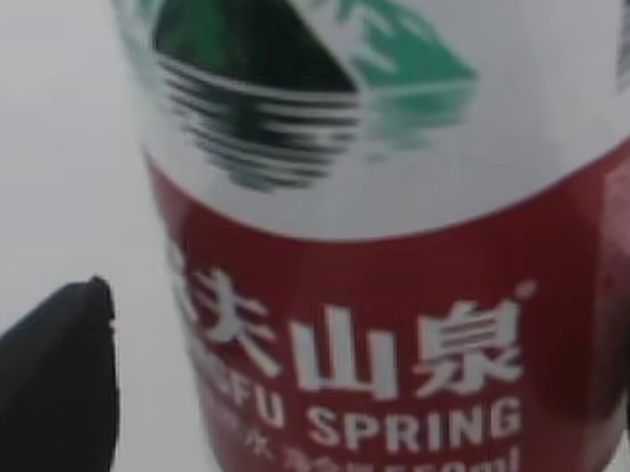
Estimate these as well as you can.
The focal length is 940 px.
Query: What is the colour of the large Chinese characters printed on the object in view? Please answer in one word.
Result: White
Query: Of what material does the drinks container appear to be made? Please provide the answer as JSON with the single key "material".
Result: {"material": "plastic"}
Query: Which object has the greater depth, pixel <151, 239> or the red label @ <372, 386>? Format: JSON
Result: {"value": "pixel <151, 239>"}
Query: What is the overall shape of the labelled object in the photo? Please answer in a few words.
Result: Roughly cylindrical
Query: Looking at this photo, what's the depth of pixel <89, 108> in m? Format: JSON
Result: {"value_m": 0.288}
